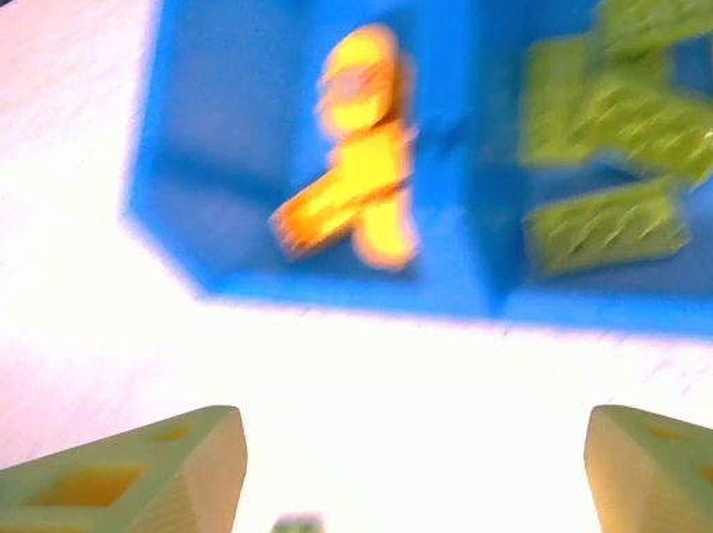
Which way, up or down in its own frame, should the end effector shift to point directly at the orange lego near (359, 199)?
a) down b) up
a

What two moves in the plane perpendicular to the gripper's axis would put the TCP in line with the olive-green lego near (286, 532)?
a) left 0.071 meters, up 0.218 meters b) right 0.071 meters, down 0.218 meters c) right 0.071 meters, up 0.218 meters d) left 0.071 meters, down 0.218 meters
d

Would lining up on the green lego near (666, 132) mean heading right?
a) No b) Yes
b

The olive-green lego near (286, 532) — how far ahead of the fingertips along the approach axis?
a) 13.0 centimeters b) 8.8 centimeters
a

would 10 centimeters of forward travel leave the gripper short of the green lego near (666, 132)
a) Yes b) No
a

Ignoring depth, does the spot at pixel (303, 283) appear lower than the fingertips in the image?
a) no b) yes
a

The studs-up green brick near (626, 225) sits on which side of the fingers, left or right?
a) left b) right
b

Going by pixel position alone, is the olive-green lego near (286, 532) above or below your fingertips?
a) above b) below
b

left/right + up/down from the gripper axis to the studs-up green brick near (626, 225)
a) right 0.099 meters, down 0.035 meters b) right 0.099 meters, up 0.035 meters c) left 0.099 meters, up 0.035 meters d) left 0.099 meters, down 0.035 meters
a

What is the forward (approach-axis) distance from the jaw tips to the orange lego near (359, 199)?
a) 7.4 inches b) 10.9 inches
a

